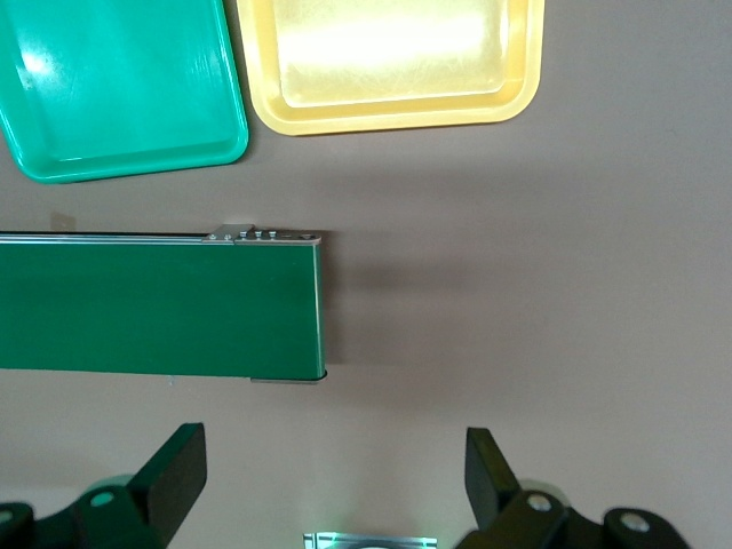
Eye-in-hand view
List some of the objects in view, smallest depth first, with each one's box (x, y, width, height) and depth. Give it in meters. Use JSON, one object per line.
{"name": "yellow plastic tray", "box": [238, 0, 306, 135], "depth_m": 0.426}
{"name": "green plastic tray", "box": [0, 228, 325, 154], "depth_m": 0.447}
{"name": "green plastic tray", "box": [0, 0, 248, 183], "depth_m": 0.447}

